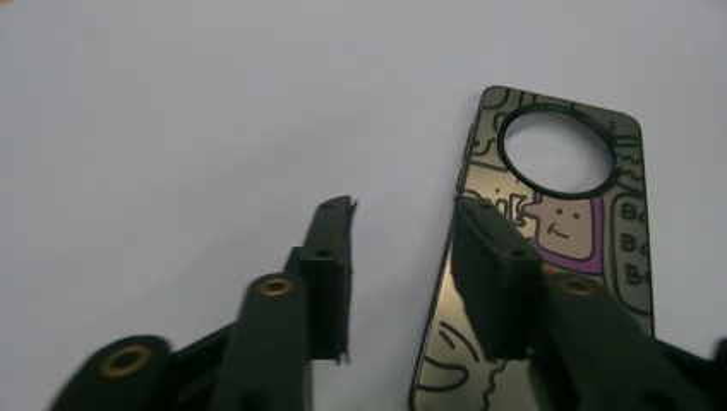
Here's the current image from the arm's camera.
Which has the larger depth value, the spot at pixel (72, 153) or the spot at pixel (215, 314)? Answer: spot at pixel (72, 153)
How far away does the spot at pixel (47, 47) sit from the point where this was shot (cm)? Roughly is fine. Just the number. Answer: 23
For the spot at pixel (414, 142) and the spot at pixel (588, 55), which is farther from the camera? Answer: spot at pixel (588, 55)
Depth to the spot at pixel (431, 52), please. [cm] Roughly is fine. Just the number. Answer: 22
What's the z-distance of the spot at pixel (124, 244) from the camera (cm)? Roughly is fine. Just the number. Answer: 16
